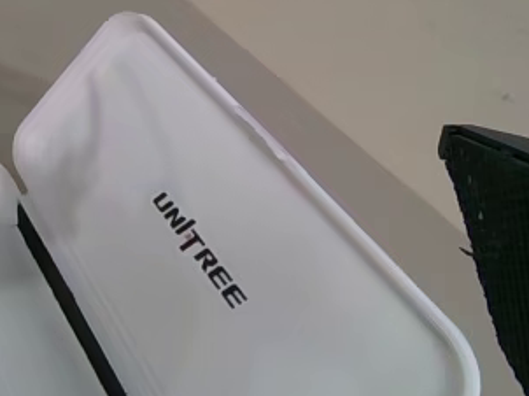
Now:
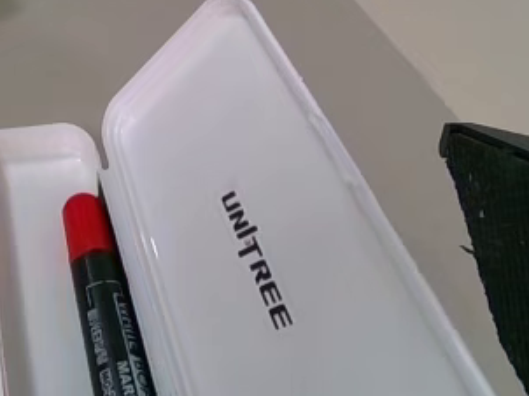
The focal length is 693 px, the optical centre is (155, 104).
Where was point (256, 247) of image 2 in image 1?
[197, 239]
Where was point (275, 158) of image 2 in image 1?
[203, 154]
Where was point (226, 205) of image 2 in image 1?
[159, 206]
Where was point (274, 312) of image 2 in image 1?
[226, 293]
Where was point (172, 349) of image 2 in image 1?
[129, 351]
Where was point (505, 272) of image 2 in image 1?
on the gripper
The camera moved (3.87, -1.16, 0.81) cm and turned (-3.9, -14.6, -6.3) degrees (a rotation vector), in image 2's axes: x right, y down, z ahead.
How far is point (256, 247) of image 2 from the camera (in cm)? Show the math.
Match in image 1: (197, 239)
Lens distortion: small
Corrected for the turn = (197, 239) rotated by (3.9, 14.6, 6.3) degrees = (366, 209)
Parallax in x = 366 − 256 = 110 px
Pixels from centre = 366 − 155 = 211 px
Depth = (focal length × move right − pixels from centre × move ahead) / parallax = (693 × 3.87 − 211 × 0.81) / 110 = (2681.91 − 170.91) / 110 = 2511 / 110 = 22.8 cm
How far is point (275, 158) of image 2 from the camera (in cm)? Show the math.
Match in image 1: (203, 154)
Lens distortion: small
Corrected for the turn = (203, 154) rotated by (3.9, 14.6, 6.3) degrees = (383, 123)
Parallax in x = 383 − 275 = 108 px
Pixels from centre = 383 − 155 = 228 px
Depth = (focal length × move right − pixels from centre × move ahead) / parallax = (693 × 3.87 − 228 × 0.81) / 108 = (2681.91 − 184.68) / 108 = 2497.23 / 108 = 23.1 cm
